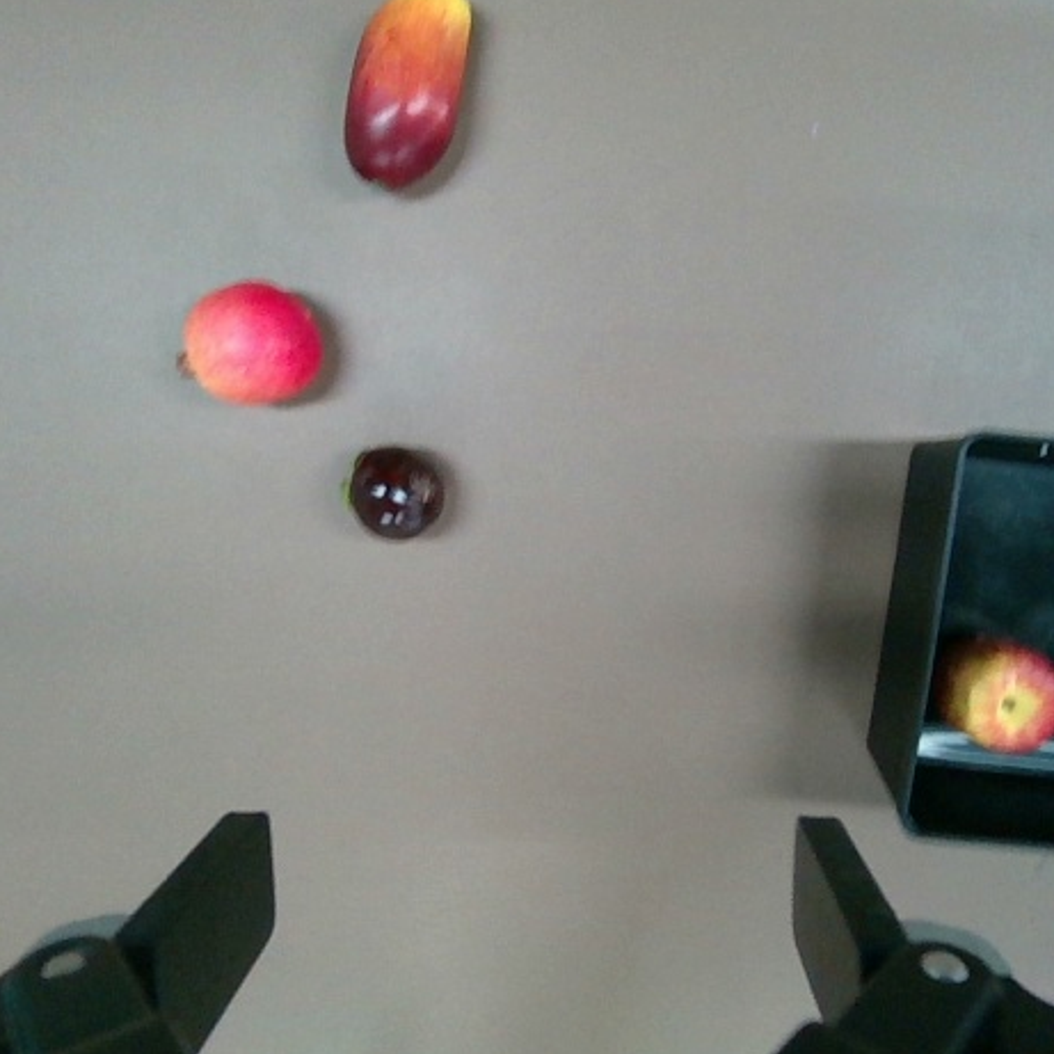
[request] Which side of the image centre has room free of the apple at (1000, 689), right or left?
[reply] Left.
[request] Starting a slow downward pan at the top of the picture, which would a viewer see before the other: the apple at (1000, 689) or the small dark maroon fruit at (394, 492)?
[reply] The small dark maroon fruit.
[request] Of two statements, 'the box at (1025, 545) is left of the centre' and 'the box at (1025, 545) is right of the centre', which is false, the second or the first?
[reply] The first.
